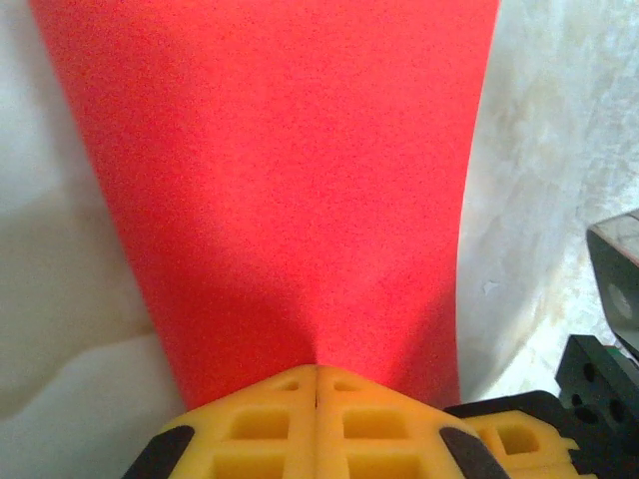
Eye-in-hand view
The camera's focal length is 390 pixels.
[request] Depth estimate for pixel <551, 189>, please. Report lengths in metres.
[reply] around 0.195 m
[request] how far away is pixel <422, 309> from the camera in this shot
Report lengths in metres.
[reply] around 0.124 m
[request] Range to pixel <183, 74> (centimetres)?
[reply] around 6.0 cm
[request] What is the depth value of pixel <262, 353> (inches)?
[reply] around 3.3 in
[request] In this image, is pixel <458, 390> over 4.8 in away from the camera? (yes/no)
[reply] yes
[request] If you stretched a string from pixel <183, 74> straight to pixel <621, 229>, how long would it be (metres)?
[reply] around 0.106 m
